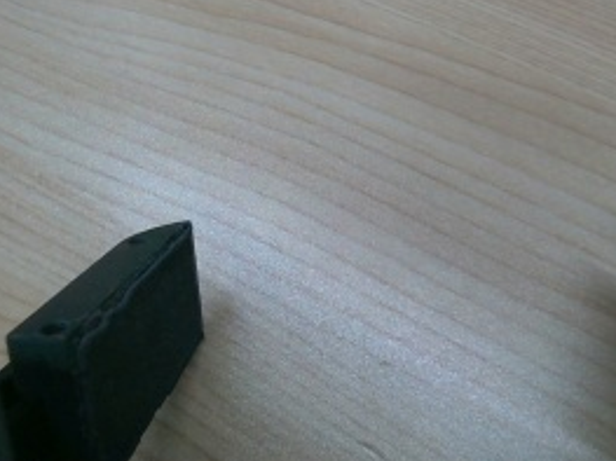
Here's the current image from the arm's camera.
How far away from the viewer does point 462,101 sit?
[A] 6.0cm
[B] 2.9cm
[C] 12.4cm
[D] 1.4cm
[C]

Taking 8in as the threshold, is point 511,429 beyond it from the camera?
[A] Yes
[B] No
[B]

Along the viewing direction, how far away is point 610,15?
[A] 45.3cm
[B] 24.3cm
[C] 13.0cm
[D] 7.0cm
[C]

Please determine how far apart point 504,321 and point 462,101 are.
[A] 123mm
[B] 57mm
[B]

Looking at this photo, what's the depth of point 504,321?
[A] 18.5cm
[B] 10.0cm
[B]

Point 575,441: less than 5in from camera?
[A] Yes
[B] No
[A]

